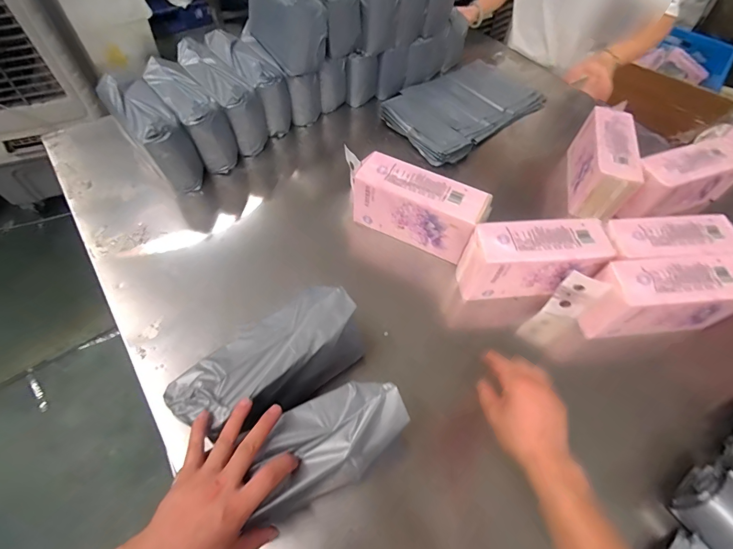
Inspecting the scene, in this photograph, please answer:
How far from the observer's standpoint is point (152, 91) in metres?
0.82

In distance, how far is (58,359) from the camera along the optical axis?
1436 mm

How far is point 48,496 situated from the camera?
4.061 ft

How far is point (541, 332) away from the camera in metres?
0.79

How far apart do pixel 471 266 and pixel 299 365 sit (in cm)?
35.5

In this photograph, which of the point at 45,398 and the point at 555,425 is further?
the point at 45,398

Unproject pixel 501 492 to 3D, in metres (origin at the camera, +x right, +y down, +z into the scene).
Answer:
(0.241, 0.392, 0.660)

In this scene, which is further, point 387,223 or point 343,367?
point 387,223

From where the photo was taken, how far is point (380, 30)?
0.94 m

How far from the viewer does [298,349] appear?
0.49m

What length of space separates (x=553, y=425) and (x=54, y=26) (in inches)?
76.16

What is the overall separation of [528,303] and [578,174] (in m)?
0.38

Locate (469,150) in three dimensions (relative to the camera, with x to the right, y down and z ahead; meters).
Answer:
(0.265, -0.319, 0.944)

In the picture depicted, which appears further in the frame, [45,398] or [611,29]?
[45,398]

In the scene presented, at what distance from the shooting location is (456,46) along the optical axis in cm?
114.6

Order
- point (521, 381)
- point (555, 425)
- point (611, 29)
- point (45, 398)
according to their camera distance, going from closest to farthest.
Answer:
point (555, 425), point (521, 381), point (611, 29), point (45, 398)

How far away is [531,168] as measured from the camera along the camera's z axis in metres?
1.09

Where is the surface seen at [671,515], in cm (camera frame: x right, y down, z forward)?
(43.5, 34.4, 52.4)

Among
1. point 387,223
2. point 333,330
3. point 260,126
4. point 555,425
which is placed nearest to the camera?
point 555,425

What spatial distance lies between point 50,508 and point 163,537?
4.493 ft

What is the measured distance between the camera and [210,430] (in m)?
0.44

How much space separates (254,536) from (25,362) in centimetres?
154.7

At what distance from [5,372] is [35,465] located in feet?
1.25
